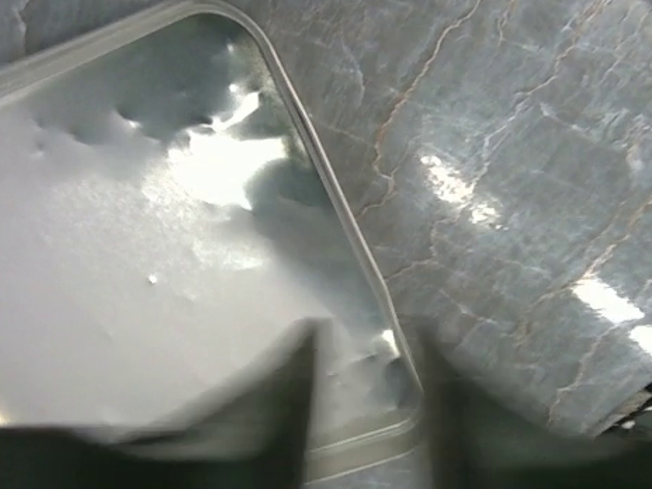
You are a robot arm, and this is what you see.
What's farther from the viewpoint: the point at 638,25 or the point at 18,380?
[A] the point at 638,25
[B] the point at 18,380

[B]

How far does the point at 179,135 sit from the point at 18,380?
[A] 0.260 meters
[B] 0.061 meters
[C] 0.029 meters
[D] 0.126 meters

[D]

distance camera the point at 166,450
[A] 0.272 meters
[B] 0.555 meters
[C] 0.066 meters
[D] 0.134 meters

[C]

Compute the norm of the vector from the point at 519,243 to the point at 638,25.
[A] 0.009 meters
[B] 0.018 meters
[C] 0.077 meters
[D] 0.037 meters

[C]

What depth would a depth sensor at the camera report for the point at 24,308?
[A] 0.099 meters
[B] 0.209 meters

[B]

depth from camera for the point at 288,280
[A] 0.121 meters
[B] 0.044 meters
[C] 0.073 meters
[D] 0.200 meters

[D]

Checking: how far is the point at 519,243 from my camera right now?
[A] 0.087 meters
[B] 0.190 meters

[B]

